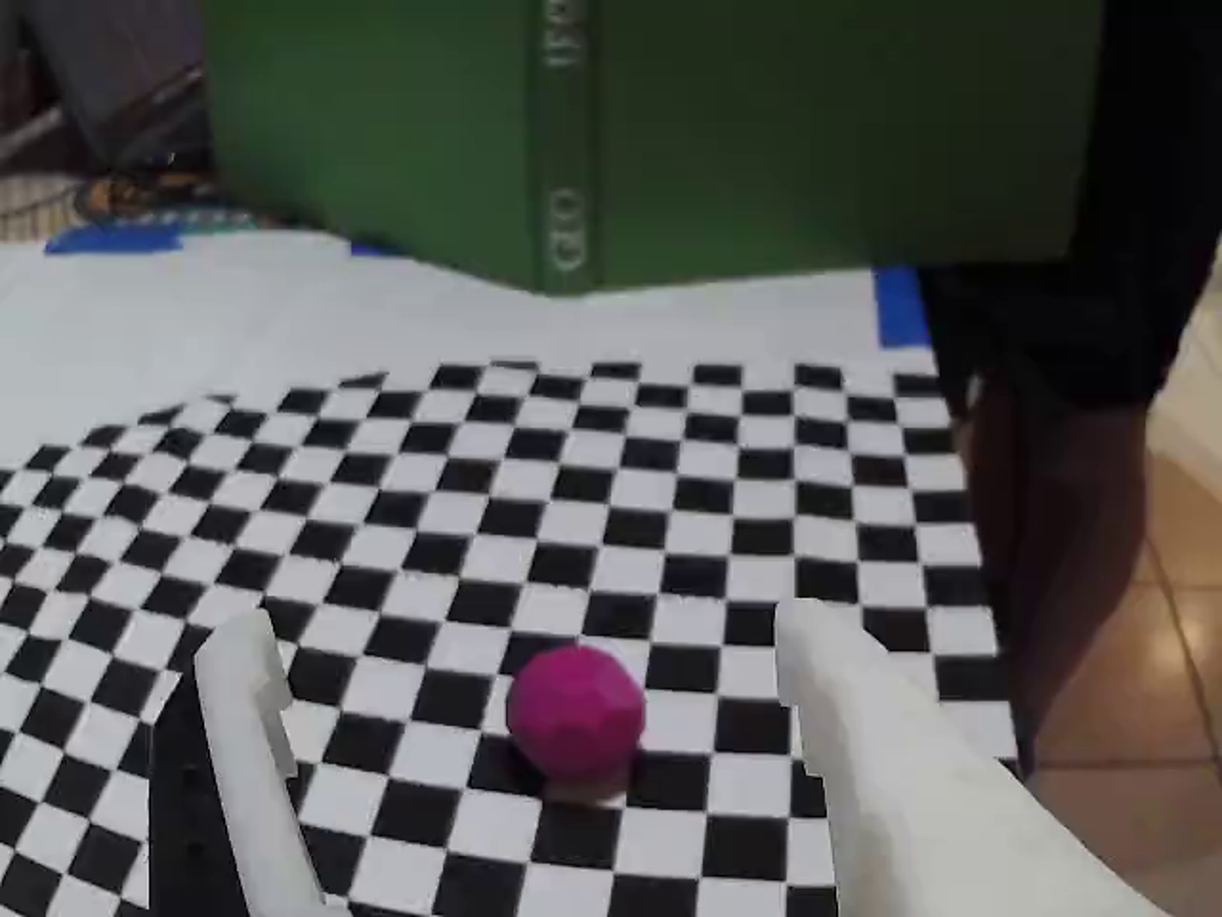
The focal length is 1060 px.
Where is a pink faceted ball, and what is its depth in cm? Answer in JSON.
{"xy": [575, 715], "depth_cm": 23.1}
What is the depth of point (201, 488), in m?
0.34
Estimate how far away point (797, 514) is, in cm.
33.9
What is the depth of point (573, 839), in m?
0.23
